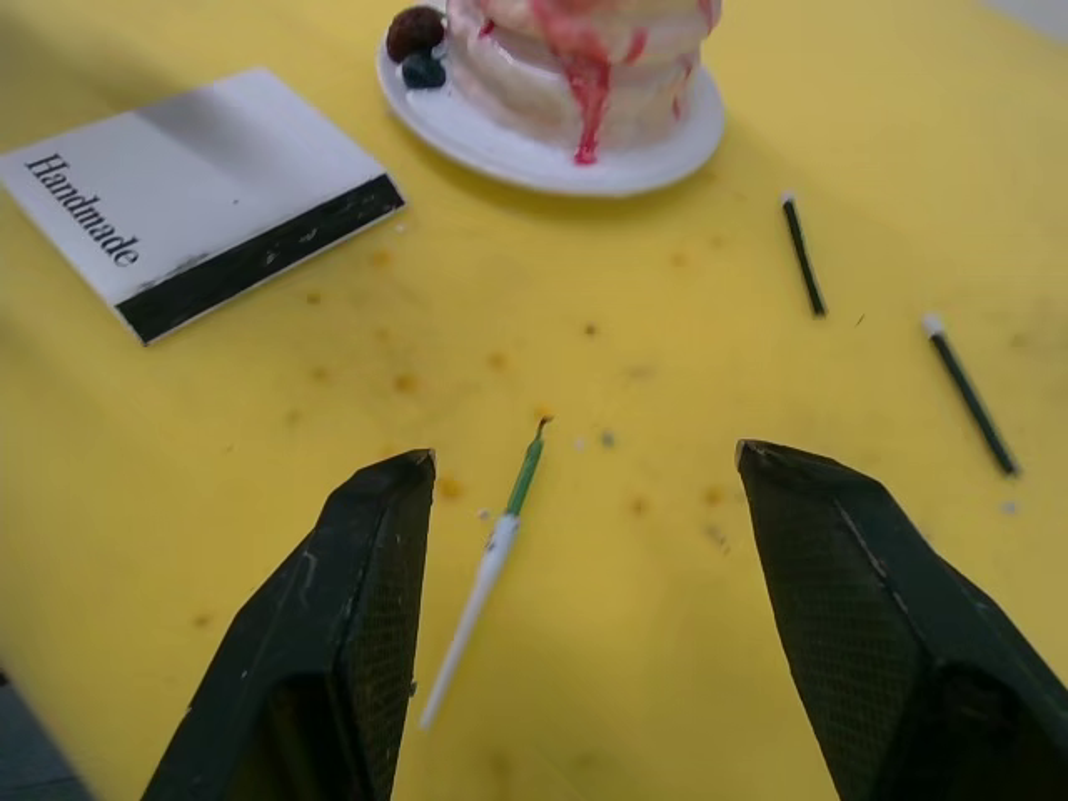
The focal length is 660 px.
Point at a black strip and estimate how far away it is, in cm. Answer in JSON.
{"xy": [169, 304], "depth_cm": 16.3}
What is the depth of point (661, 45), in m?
0.180
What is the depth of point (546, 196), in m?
0.215
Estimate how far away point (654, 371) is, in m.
0.183
